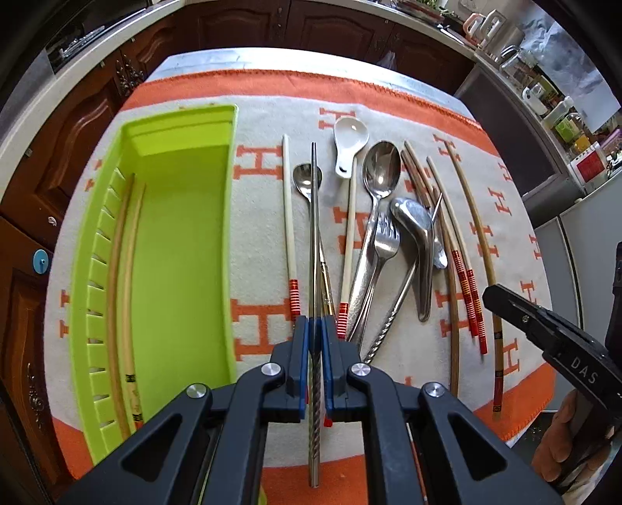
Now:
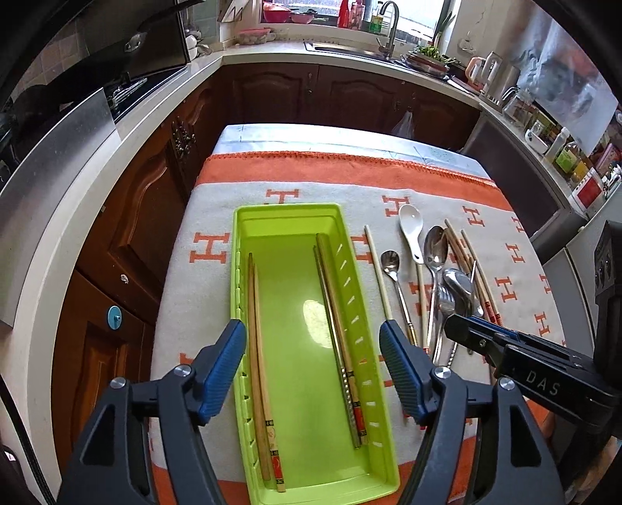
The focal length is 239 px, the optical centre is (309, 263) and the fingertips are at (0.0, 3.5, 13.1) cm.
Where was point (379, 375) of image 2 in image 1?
[228, 332]
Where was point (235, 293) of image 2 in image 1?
[97, 215]
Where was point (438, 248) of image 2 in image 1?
[384, 165]
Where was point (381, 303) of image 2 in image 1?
[282, 232]
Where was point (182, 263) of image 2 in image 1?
[79, 194]
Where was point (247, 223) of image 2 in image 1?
[137, 140]
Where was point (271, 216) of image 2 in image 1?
[161, 128]
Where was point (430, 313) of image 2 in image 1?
[361, 253]
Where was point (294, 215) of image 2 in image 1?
[186, 123]
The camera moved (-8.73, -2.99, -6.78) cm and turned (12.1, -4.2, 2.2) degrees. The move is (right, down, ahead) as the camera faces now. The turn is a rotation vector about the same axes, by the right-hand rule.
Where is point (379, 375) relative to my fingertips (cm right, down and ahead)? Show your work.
In image 1: (228, 332)
Lens distortion: too large to triangulate
Depth ≈ 17.2 cm
Right of the camera ≈ 5.6 cm
Down from the camera ≈ 9.1 cm
From the fingertips = (right, down, depth) − fingertips = (5.6, 9.1, 17.2) − (0.0, 3.5, 13.1) = (5.6, 5.6, 4.1) cm
Would the fingertips close on that exact spot? no
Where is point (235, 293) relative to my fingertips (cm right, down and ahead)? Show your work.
In image 1: (97, 215)
Lens distortion: too large to triangulate
Depth ≈ 20.3 cm
Right of the camera ≈ -6.5 cm
Down from the camera ≈ 2.6 cm
From the fingertips = (right, down, depth) − fingertips = (-6.5, 2.6, 20.3) − (0.0, 3.5, 13.1) = (-6.5, -0.9, 7.2) cm
Would the fingertips close on that exact spot? no
